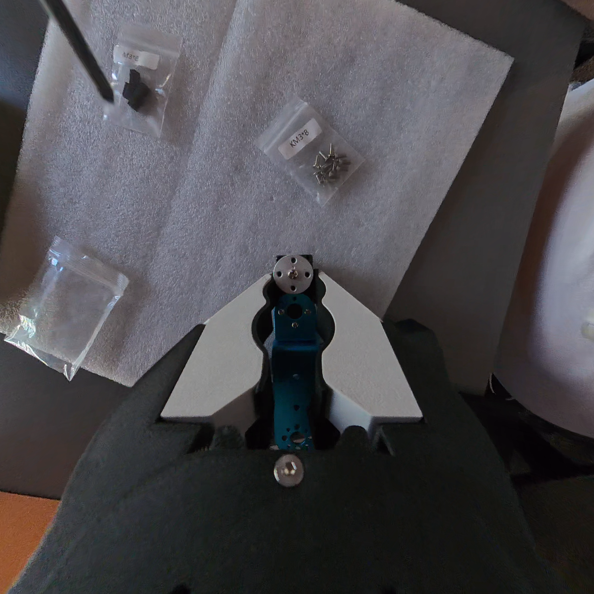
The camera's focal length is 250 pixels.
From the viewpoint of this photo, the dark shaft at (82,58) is 0.121 m away.
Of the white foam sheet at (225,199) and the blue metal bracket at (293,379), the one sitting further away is the white foam sheet.
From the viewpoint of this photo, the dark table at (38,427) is 0.208 m away.
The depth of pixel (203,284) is 0.183 m.
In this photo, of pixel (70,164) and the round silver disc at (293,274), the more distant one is pixel (70,164).
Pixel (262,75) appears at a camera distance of 0.161 m.
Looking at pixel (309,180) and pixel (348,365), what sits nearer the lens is pixel (348,365).
